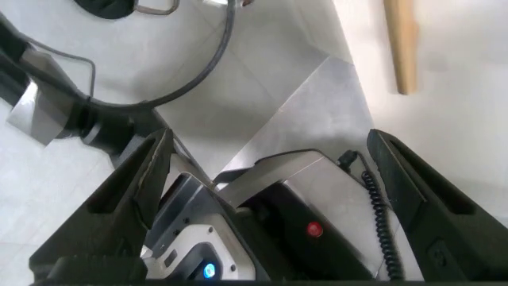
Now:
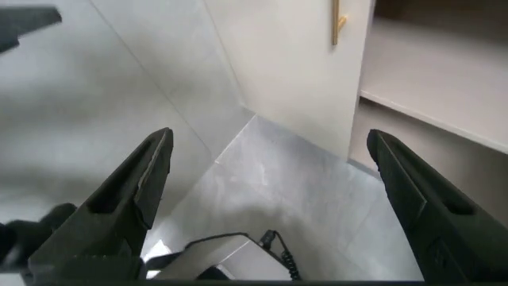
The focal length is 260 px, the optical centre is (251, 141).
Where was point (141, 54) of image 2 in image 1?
out of view
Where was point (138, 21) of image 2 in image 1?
out of view
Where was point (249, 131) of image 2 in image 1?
[319, 76]
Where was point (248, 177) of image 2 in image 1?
[313, 127]
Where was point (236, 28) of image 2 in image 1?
out of view
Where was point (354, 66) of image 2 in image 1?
out of view
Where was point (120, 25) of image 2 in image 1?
out of view
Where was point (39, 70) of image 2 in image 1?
out of view
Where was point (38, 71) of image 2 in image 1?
out of view
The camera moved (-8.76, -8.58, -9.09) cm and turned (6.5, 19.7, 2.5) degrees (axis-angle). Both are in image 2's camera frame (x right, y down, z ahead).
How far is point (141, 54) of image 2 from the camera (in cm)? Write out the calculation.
Same point in image 1: out of view, so can't triangulate
Estimated depth ≈ 63.6 cm
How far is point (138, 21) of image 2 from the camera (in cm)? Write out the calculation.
Same point in image 1: out of view, so can't triangulate
Estimated depth ≈ 59.0 cm
